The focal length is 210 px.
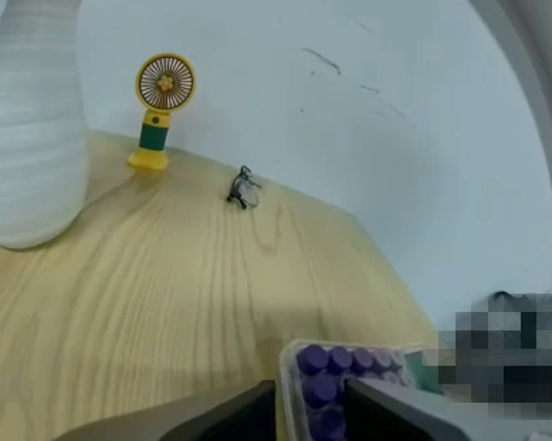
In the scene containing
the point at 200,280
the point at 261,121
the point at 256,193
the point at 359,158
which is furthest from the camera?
the point at 359,158

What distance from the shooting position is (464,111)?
0.391 m

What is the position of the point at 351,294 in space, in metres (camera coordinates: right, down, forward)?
(0.084, 0.082, 0.220)

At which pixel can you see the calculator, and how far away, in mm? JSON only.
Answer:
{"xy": [338, 370], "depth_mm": 97}

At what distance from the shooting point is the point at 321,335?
15.4cm

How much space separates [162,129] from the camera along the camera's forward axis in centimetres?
28.8

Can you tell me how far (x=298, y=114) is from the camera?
0.394m

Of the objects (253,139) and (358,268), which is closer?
(358,268)

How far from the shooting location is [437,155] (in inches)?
17.56

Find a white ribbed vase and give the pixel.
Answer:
[24,115]

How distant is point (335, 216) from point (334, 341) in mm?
305

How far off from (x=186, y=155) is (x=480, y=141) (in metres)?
0.703

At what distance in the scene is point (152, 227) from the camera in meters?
0.188

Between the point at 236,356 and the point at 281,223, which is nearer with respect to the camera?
the point at 236,356

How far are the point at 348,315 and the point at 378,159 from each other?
38.0 centimetres

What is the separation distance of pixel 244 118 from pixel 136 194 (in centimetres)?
24.4

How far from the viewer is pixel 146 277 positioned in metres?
0.141

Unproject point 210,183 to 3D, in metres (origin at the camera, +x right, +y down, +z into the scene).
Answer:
(-0.095, -0.055, 0.317)

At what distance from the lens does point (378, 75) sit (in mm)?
364
